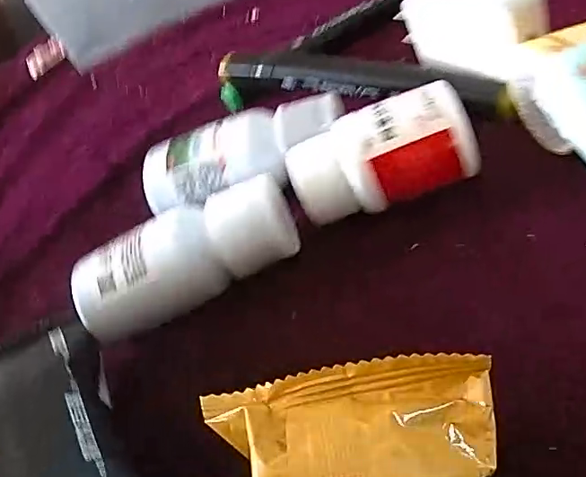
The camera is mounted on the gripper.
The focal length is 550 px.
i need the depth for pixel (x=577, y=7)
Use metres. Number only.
0.229
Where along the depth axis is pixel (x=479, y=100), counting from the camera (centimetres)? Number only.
19.0
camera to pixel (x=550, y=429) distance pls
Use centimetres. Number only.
11.4
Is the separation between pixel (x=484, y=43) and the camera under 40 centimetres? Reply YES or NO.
YES
